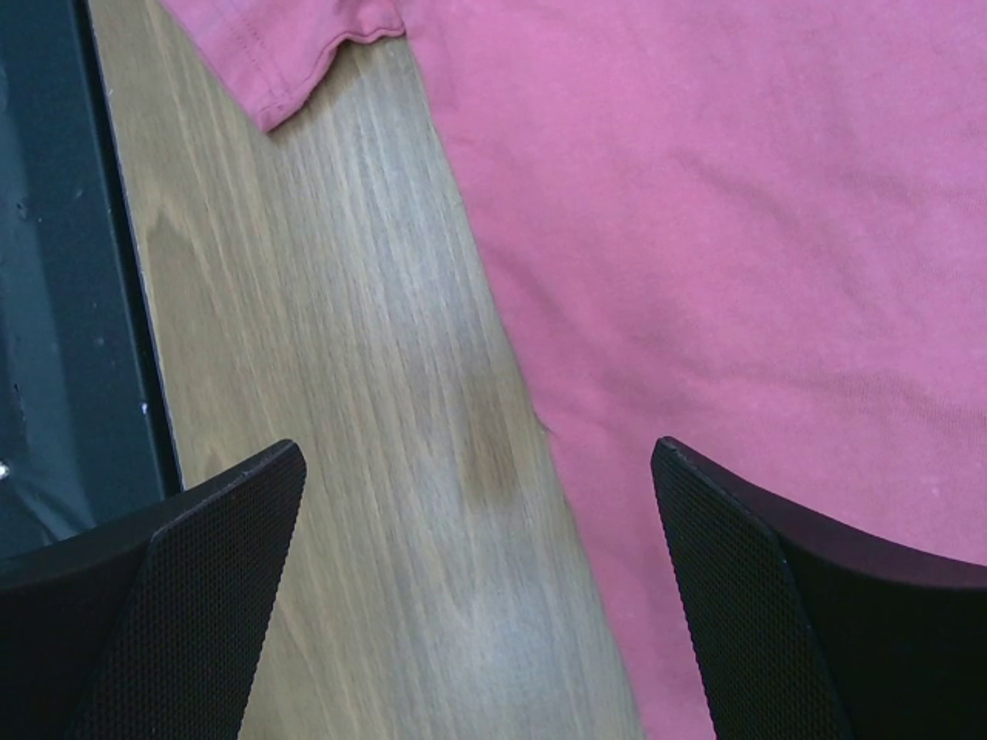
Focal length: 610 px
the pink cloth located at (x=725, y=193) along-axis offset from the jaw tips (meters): 0.107
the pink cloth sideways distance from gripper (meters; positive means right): 0.089
